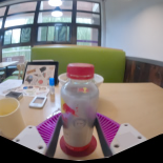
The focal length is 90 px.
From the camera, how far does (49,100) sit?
373 millimetres

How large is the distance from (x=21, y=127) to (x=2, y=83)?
0.545 m

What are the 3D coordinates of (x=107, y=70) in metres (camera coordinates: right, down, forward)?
(0.349, -0.137, 1.181)

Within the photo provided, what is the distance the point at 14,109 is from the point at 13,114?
63mm

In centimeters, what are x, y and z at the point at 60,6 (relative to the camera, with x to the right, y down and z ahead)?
(-70.1, -251.4, 226.4)

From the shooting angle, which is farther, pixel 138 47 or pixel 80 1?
pixel 80 1

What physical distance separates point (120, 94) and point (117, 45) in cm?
185.3

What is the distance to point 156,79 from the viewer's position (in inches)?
24.84

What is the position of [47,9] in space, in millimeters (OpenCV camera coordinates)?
(-1109, -2357, 2182)

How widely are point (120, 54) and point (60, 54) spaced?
31.23 inches

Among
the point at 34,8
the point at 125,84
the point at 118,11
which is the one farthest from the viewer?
the point at 34,8

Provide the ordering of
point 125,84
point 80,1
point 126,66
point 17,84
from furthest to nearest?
point 80,1 → point 126,66 → point 125,84 → point 17,84

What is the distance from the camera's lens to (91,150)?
149 millimetres

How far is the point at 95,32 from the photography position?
283.4 centimetres

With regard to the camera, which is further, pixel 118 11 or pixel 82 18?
pixel 82 18

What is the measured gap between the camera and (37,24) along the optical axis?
2281 mm

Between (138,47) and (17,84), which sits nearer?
(17,84)

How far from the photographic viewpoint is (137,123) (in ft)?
0.759

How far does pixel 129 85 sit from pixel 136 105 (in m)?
0.286

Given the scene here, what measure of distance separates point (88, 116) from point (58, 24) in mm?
3123

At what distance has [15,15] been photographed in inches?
71.77

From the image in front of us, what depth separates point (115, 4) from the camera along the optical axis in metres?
1.580

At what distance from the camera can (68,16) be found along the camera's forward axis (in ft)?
8.067
